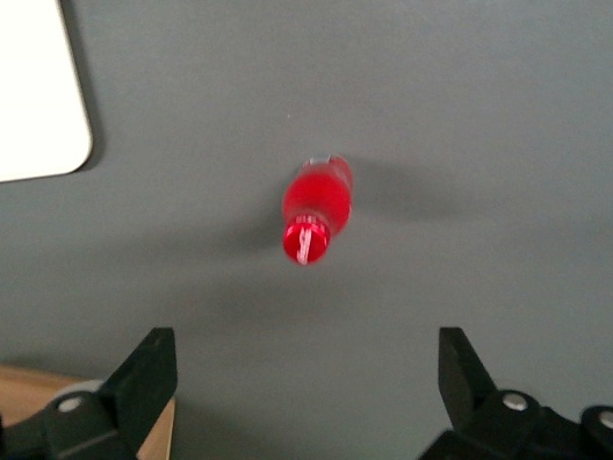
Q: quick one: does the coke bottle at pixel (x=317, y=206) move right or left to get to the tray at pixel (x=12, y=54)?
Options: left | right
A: left
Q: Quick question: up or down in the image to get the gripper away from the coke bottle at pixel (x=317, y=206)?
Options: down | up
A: down
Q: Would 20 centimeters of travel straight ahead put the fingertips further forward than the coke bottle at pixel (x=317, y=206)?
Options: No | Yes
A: Yes
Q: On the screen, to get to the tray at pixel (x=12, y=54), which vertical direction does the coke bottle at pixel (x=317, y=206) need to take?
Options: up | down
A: up
